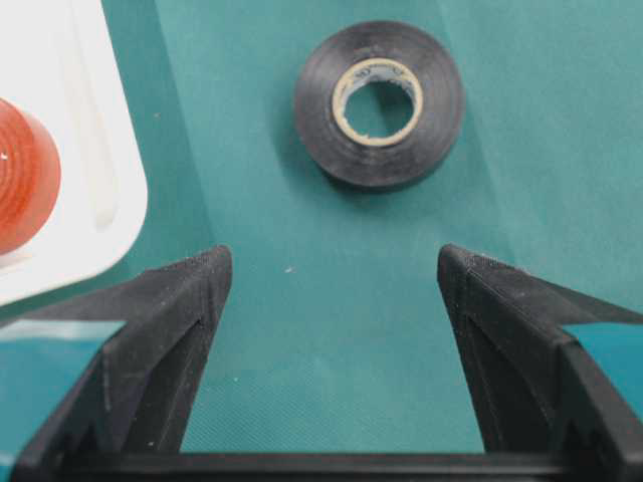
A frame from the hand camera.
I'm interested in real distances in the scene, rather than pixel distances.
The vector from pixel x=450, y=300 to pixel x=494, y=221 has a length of 5.0 in.
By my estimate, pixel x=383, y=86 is 11.1 in from the camera.
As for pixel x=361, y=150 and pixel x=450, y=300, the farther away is pixel x=361, y=150.
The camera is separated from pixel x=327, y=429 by 10.5 in.
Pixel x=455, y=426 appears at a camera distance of 10.3 in.
